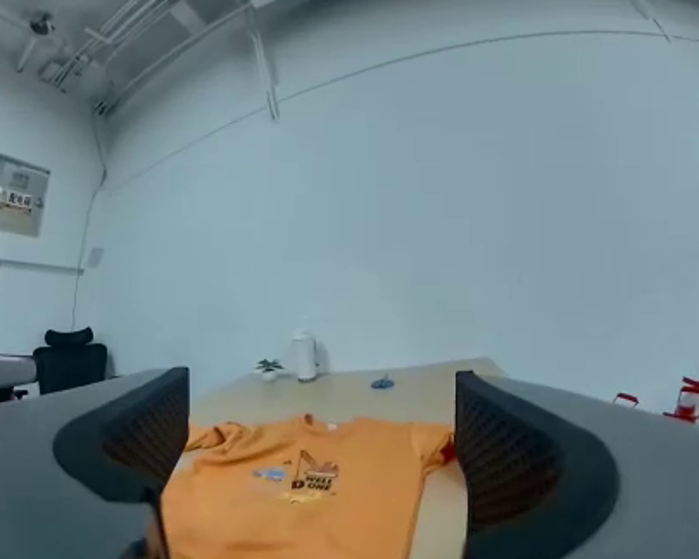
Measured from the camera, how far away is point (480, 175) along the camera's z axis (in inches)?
37.17

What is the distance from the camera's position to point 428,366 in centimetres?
94.7

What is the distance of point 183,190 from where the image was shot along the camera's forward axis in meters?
1.278

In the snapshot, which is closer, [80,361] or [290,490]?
[290,490]

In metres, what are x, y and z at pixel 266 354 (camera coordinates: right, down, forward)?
(-0.361, 0.342, 1.115)

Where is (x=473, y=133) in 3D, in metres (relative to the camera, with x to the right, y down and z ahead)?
(0.533, -0.586, 0.950)

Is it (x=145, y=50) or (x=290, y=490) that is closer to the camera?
(x=290, y=490)

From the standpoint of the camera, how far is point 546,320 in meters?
0.878

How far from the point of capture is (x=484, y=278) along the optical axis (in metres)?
0.936

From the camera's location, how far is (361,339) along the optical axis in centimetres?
102.8

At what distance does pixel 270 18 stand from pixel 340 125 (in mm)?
1186

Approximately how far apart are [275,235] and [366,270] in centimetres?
44.2

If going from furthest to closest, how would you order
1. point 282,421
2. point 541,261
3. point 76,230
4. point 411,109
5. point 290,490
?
1. point 76,230
2. point 411,109
3. point 541,261
4. point 282,421
5. point 290,490

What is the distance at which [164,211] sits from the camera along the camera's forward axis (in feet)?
4.292

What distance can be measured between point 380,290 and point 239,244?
0.699 m

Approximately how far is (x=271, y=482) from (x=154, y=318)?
1.377 meters

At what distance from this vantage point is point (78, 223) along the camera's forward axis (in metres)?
1.331

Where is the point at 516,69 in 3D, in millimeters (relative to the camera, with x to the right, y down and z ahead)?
(819, -932, 899)

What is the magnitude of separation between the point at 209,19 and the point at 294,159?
1.561 m

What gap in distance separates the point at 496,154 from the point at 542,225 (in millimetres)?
331

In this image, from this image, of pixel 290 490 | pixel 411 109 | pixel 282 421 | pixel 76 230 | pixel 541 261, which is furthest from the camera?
pixel 76 230

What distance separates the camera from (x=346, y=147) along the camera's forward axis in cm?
106.8

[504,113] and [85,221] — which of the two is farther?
[85,221]
